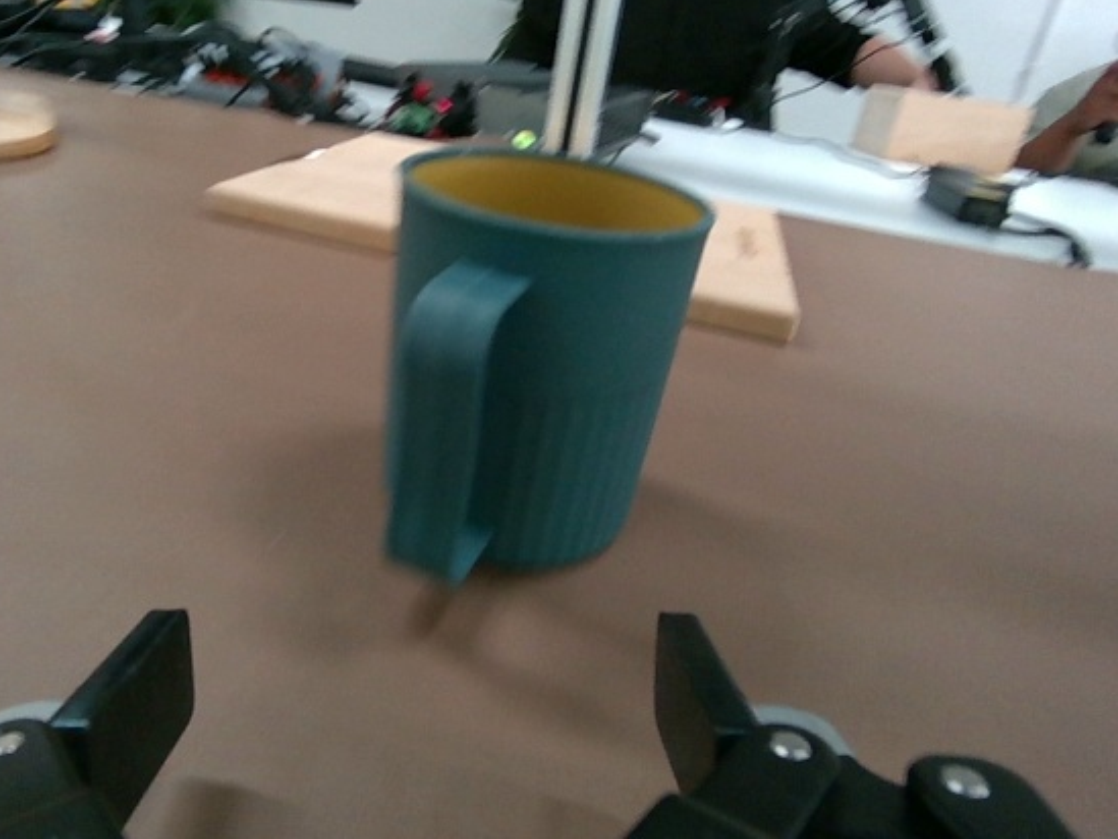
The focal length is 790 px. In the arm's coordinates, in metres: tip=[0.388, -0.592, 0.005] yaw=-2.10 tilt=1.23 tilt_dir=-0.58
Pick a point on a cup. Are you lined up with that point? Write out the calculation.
Cup: pixel (544, 267)
Where the gripper would land if lowered vertically: (416, 705)
Error right in the image ≈ 0.017 m
Error up in the image ≈ 0.039 m
Image right, in the arm's axes = (cos(yaw), sin(yaw)) = (cos(-2.10), sin(-2.10)) = (-0.505, -0.863)
Image up, in the arm's axes = (-sin(yaw), cos(yaw)) = (0.863, -0.505)
Move = error right × image right + error up × image up = 0.017 × (-0.505, -0.863) + 0.039 × (0.863, -0.505) = (0.025, -0.034) m
Target = tip + move = (0.388, -0.592) + (0.025, -0.034) = (0.413, -0.626) m
Distance to move = √(0.025² + (-0.034)²) = 0.042 m
Lined up (within 0.02 m)? 0.042 ≥ 0.02, so no
